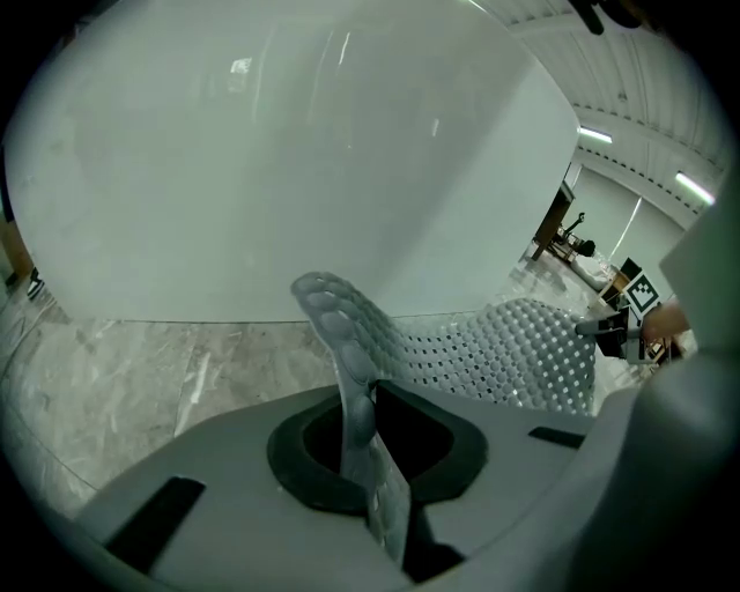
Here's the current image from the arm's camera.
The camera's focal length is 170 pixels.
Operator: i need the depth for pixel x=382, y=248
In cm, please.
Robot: about 26.2 centimetres
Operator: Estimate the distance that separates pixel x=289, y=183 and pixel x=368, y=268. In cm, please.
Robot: about 16.9 centimetres
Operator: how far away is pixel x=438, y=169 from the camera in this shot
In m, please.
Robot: about 0.189 metres
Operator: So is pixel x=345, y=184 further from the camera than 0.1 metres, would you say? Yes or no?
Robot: yes
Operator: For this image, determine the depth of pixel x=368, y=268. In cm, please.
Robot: about 28.5 centimetres
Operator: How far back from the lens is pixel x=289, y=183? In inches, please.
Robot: about 6.6 inches
